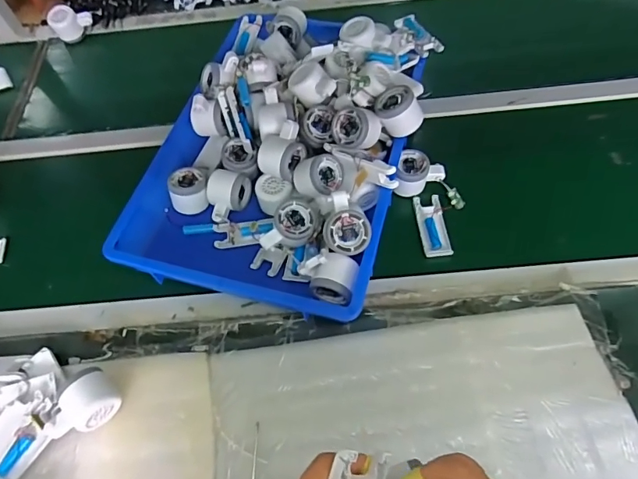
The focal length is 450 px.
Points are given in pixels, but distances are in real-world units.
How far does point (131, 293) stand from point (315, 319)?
0.307m

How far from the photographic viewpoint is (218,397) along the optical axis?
567mm

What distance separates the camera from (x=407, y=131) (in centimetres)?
66.0

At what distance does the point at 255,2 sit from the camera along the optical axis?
97.5 centimetres

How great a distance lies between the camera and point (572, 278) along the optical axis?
61.4 cm

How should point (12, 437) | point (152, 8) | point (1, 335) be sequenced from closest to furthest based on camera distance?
point (12, 437) < point (1, 335) < point (152, 8)

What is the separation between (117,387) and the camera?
1.846ft

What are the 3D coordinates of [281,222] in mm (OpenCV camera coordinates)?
(-51, -23, 612)

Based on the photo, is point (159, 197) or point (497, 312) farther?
point (159, 197)

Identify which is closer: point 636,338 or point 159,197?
point 636,338

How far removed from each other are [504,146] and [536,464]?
494 millimetres

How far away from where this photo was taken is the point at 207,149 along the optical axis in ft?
2.426

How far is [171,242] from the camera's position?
67.9cm

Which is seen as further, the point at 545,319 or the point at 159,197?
the point at 159,197

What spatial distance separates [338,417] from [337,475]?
275mm

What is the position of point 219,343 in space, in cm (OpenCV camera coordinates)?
(-13.5, 14.1, 60.6)

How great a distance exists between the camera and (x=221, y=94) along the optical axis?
700mm

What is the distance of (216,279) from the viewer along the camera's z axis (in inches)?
25.51

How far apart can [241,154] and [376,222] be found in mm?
250

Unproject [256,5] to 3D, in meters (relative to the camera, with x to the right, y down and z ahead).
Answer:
(-0.137, -0.510, 0.974)

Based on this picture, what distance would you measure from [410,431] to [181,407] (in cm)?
28.4

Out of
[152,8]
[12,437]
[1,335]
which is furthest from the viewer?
[152,8]

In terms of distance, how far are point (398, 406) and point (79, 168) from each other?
743 mm
